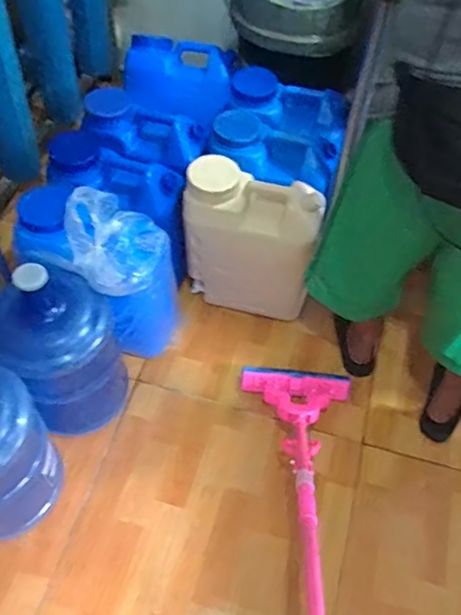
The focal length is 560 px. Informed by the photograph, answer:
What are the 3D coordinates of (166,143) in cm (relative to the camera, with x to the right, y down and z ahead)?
(-16.8, -42.8, 148.0)

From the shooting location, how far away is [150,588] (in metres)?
1.208

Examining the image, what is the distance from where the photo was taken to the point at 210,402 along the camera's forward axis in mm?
1460

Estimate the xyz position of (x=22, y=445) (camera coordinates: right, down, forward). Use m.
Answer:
(-0.380, 0.252, 1.014)

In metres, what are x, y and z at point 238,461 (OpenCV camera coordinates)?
(0.019, 0.389, 1.395)

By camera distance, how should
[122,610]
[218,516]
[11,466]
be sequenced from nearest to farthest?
[11,466], [122,610], [218,516]

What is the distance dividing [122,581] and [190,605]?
16.2cm

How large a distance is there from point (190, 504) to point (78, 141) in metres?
0.963

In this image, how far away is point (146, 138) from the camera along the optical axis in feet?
5.014

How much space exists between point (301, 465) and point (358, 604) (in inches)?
16.70

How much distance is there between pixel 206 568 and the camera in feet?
4.047

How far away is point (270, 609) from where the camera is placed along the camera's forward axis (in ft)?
3.955

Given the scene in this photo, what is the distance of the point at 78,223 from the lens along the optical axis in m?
1.181

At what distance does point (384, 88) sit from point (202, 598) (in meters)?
1.067

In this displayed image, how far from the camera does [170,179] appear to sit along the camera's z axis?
4.470ft

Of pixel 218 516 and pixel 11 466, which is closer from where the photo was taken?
pixel 11 466

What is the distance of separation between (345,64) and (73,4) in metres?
0.827

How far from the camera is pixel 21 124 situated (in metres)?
1.507

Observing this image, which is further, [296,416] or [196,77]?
[196,77]

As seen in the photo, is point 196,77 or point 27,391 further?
point 196,77

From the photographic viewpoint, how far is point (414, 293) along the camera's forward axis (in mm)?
1624

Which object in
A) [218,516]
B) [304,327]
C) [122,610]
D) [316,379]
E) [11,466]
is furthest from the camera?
[304,327]

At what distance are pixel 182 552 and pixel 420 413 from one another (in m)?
0.705
